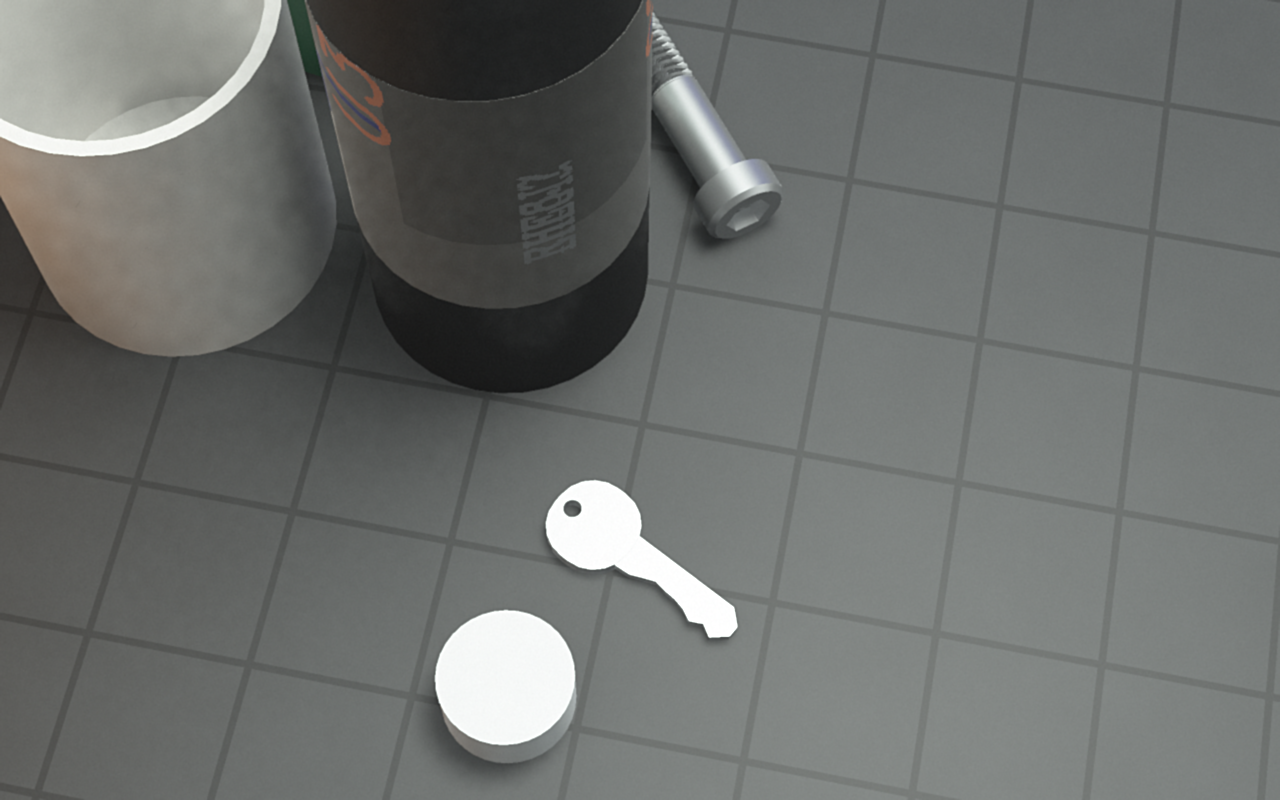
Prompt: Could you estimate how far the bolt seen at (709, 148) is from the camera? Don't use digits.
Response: four hundred seventy millimetres

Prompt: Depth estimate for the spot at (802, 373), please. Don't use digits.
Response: four hundred sixty-five millimetres

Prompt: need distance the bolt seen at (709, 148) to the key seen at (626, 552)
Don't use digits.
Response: ninety-one millimetres

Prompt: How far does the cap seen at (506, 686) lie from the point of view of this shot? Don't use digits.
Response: four hundred twenty-one millimetres

